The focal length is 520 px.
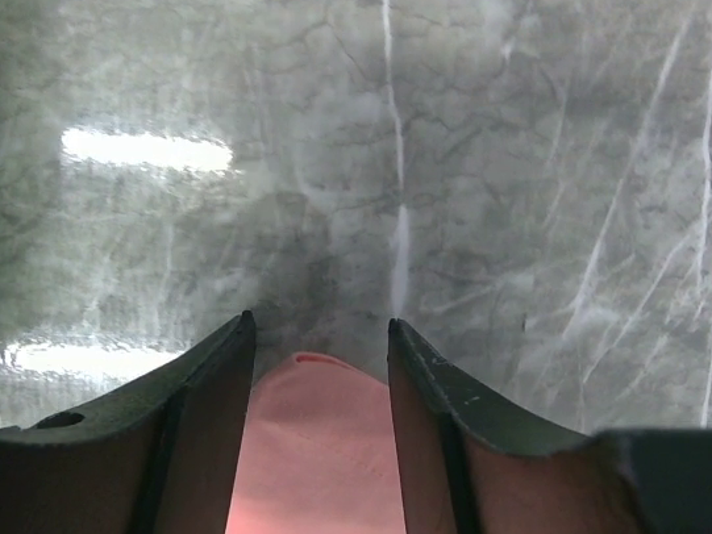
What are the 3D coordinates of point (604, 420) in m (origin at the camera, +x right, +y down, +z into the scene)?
(0.085, 0.052, 0.176)

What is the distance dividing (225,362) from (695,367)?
15.9 centimetres

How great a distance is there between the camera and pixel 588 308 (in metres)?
0.167

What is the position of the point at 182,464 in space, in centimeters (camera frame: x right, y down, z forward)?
(-2.8, 3.2, 8.2)

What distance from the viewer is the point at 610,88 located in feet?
0.501

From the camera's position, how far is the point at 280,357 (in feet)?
0.512

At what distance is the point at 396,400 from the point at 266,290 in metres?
0.053

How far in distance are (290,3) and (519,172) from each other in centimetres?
8.0

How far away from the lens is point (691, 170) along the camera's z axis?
6.37 inches

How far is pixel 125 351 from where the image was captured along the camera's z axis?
0.149 meters

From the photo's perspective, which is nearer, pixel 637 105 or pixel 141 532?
pixel 141 532

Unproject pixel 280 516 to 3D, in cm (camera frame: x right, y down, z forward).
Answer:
(-2.5, 8.2, 16.7)

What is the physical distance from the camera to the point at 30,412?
0.149 meters

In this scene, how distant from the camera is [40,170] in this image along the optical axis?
0.135 meters

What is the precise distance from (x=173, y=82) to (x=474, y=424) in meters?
0.115

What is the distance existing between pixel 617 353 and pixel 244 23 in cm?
15.3

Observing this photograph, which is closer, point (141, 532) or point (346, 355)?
point (141, 532)

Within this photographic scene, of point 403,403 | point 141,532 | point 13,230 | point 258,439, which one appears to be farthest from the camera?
point 258,439

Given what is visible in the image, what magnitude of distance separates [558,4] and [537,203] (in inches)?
2.20

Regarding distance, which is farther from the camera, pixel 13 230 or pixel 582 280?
pixel 582 280

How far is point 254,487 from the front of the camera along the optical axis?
0.164 metres

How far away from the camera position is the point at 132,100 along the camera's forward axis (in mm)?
135

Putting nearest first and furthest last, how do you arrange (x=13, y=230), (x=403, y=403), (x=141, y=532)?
1. (x=141, y=532)
2. (x=403, y=403)
3. (x=13, y=230)
